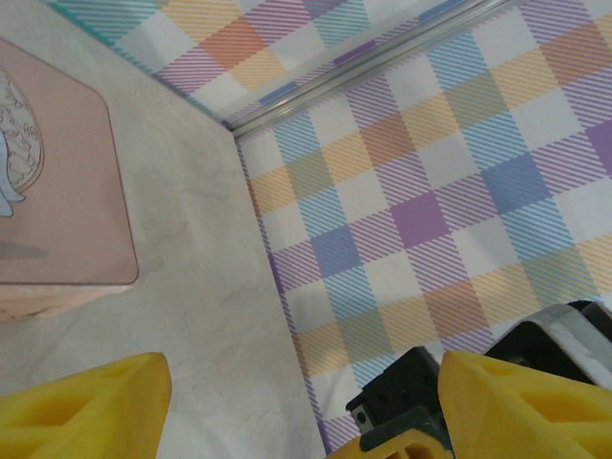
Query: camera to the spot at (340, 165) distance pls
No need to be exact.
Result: The camera is separated from the spot at (340, 165) by 31in.
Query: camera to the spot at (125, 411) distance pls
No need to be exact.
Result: The camera is separated from the spot at (125, 411) by 3in.
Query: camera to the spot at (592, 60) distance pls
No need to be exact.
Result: The camera is separated from the spot at (592, 60) by 26in.
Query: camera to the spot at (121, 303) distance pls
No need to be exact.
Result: The camera is separated from the spot at (121, 303) by 15in.
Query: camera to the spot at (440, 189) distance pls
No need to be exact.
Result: The camera is separated from the spot at (440, 189) by 28in.
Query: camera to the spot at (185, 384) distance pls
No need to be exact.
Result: The camera is separated from the spot at (185, 384) by 16in.
